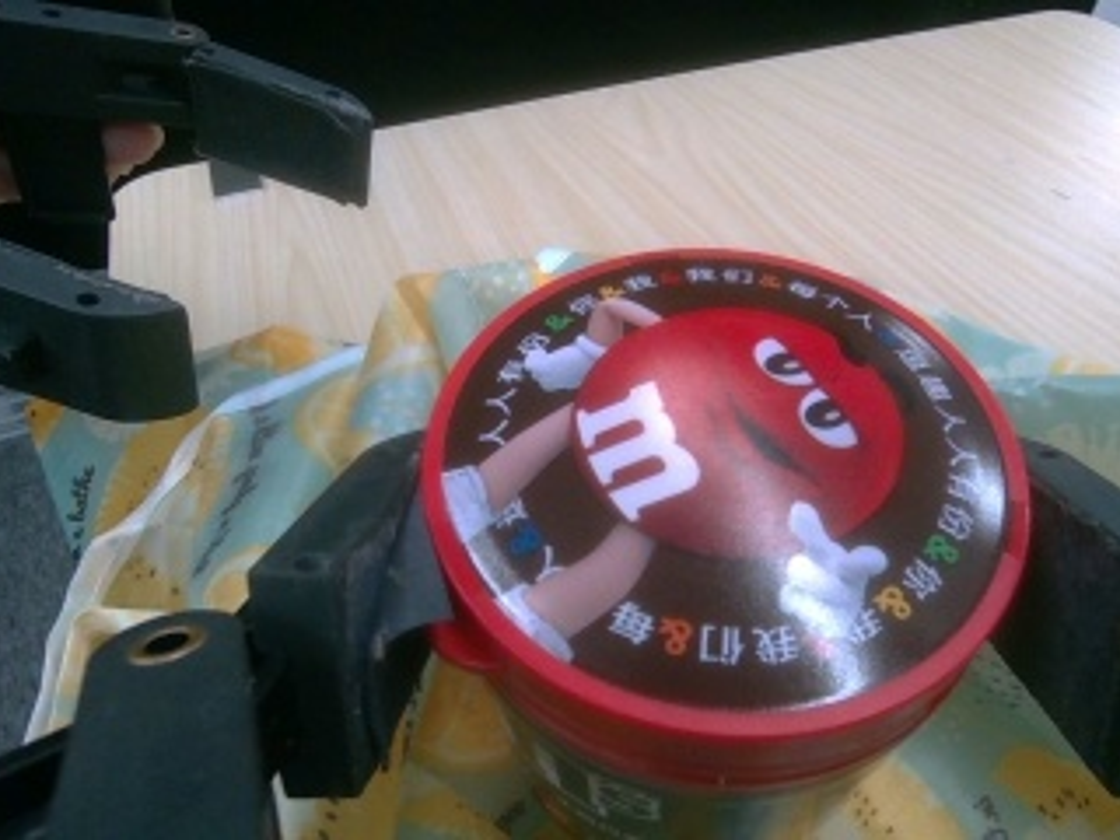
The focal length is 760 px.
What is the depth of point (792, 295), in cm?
8.3
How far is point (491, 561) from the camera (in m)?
0.06
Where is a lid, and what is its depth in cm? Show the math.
Position in the image: (719, 474)
Endpoints: (428, 497), (1023, 497)
Size in the image = 1023 - 428 = 595 px
True size: about 5.5 cm
Distance from the camera = focal length * true size / size in the image = 760 * 5.5 / 595 = 7.0 cm
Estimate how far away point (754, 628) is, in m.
0.06
